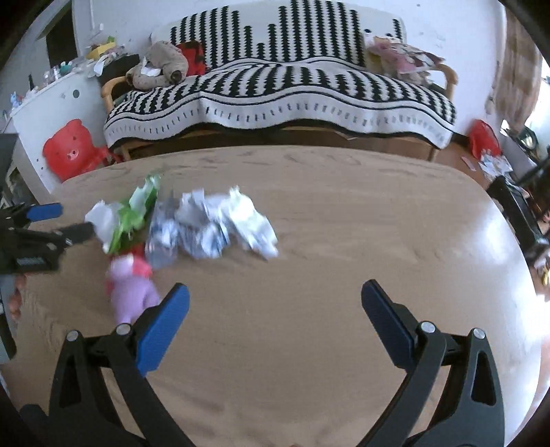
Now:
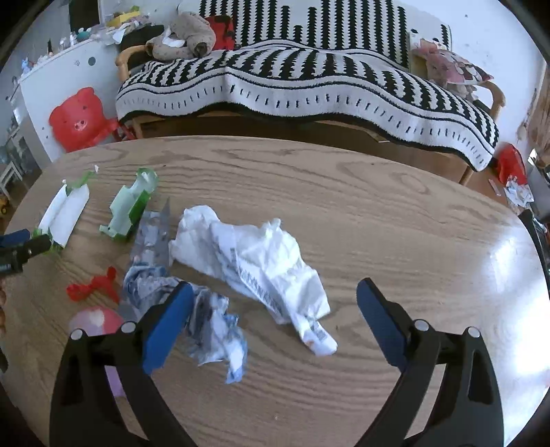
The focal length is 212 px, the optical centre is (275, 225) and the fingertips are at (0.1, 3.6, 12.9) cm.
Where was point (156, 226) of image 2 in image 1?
[164, 208]
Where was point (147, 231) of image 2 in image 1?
[158, 215]
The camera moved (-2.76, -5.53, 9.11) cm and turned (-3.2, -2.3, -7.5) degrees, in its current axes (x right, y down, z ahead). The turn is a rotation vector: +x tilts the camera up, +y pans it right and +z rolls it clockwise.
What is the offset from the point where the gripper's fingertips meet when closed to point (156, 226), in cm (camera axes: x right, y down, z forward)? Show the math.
Match in image 1: (164, 208)
Lens distortion: too large to triangulate
Depth ≈ 16.2 cm
Right of the camera ≈ -10.3 cm
Down from the camera ≈ 0.1 cm
From the fingertips = (right, down, depth) - fingertips = (-10.3, 0.1, 16.2) - (0.1, 3.6, 12.9) = (-10.4, -3.5, 3.3) cm
Is that point where the fingertips would close? no
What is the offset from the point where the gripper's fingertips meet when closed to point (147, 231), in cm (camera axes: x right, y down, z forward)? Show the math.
Match in image 1: (158, 215)
Lens distortion: too large to triangulate
Depth ≈ 15.5 cm
Right of the camera ≈ -10.8 cm
Down from the camera ≈ 0.5 cm
From the fingertips = (right, down, depth) - fingertips = (-10.8, 0.5, 15.5) - (0.1, 3.6, 12.9) = (-10.9, -3.1, 2.6) cm
Is that point where the fingertips would close? no
